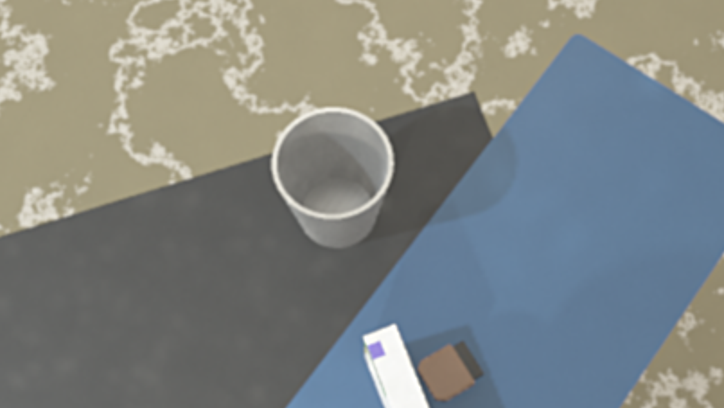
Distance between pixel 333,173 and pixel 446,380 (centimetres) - 20 cm
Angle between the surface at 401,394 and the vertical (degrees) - 89 deg
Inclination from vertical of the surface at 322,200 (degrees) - 90 deg
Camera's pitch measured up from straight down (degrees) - 22 deg
